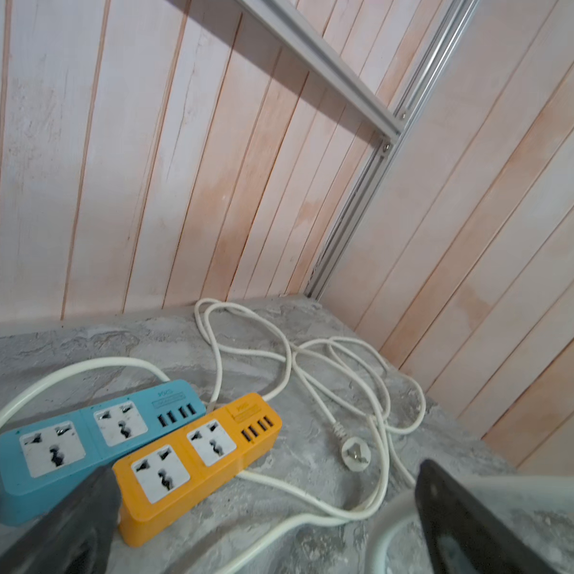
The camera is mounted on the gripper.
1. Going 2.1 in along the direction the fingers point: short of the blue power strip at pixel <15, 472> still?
Yes
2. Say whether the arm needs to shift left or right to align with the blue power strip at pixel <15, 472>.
Left
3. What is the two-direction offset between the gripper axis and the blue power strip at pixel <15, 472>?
6.5 in to the left, 4.0 in down
